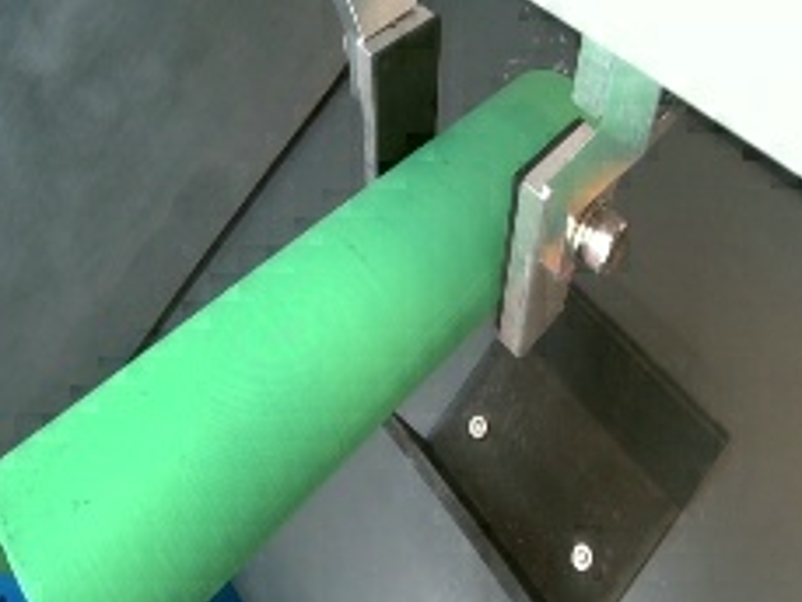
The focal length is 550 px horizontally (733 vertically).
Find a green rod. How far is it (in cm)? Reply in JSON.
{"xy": [117, 519], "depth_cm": 9.4}
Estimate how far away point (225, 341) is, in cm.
11.1
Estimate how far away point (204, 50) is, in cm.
38.9
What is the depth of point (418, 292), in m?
0.129
